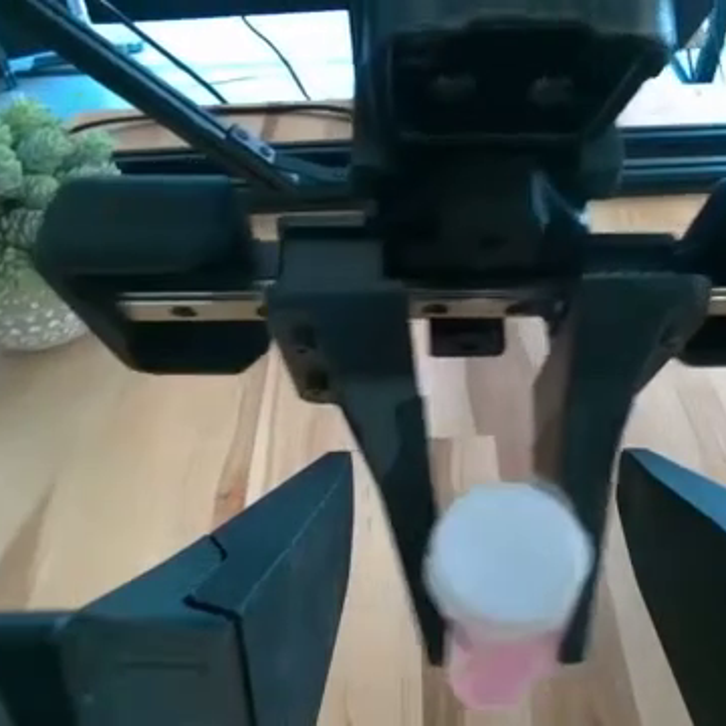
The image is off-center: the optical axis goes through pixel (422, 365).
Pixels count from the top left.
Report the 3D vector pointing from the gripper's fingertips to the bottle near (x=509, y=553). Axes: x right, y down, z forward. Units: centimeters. 0.2, 1.3, -0.1
